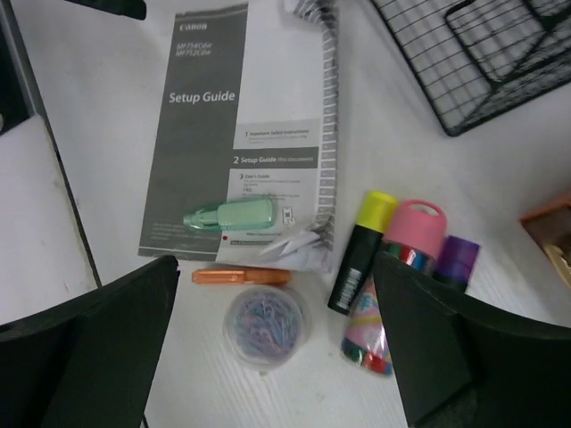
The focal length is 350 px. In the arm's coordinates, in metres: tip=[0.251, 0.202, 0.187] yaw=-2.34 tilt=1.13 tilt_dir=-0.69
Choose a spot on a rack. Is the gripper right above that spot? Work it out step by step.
Rack: pixel (480, 57)
Going straight down, the gripper lands at: (312, 283)
Offset right in the image ≈ 0.159 m
Offset up in the image ≈ 0.195 m
Image right, in the arm's axes = (cos(yaw), sin(yaw)) = (cos(-2.34), sin(-2.34)) = (-0.696, -0.718)
Image up, in the arm's axes = (-sin(yaw), cos(yaw)) = (0.718, -0.696)
Move = offset right × image right + offset up × image up = 0.159 × (-0.696, -0.718) + 0.195 × (0.718, -0.696) = (0.029, -0.250) m
New position = tip + move = (0.251, 0.202) + (0.029, -0.250) = (0.280, -0.048) m
Distance to move = √(0.029² + (-0.250)²) = 0.252 m
Lined up (within 0.02 m)? 0.252 ≥ 0.02, so no
